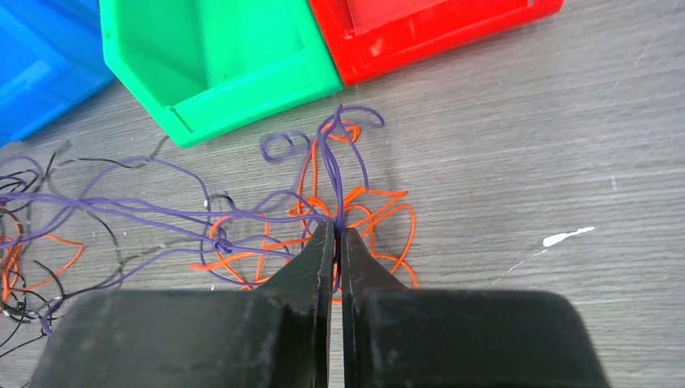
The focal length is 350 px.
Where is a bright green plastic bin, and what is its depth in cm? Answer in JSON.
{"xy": [220, 61], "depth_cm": 26.9}
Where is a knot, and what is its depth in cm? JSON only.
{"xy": [222, 244], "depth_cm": 24.6}
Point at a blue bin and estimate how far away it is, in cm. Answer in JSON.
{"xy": [53, 68], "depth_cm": 24.7}
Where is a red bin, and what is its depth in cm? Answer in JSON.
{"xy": [384, 34], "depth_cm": 18.6}
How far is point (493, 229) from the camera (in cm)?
19.7
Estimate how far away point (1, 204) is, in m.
0.327
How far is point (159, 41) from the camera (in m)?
0.231
